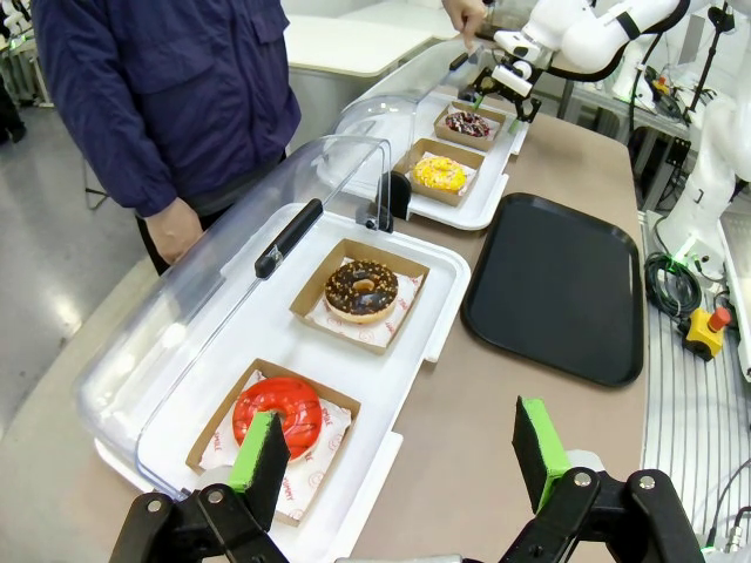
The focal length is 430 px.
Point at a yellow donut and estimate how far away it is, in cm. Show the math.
Location: (437, 173)
Edges: (415, 168), (465, 178)
Apparent size = √((465 − 415)² + (178 − 168)²) = 51 px
Physical size ≈ 8.8 cm
Distance = focal length × physical size / apparent size = 430 × 8.8 / 51 = 74.2 cm
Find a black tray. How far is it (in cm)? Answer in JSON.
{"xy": [554, 296], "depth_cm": 57.8}
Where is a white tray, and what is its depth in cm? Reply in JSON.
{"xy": [262, 329], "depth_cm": 51.4}
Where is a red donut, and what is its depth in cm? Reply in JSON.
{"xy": [290, 398], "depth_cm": 41.4}
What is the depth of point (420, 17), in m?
1.620
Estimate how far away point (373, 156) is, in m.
0.538
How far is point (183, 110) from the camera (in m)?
0.527
